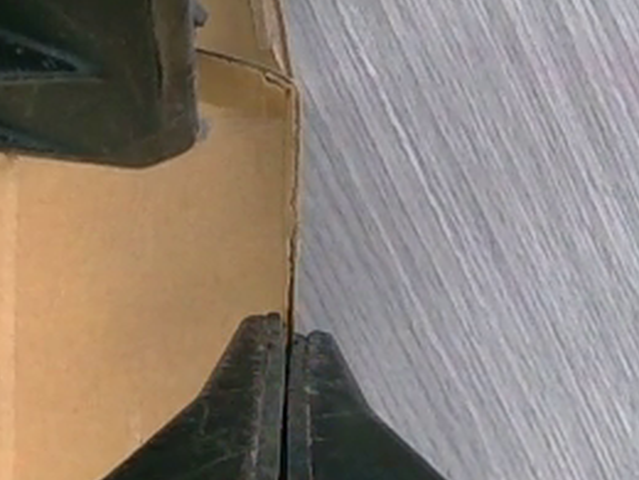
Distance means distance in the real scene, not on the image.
The straight-line distance between the point at (446, 257) and the point at (512, 281) is 2.1 centimetres.
The distance between the lens and the point at (446, 257) is 26.2 centimetres.
Of the point at (512, 281) and the point at (160, 28), the one nearer the lens is the point at (160, 28).
In this image, the depth of the point at (559, 272) is roughly 27.1 centimetres.
The point at (374, 294) sits 25.6 centimetres from the camera.
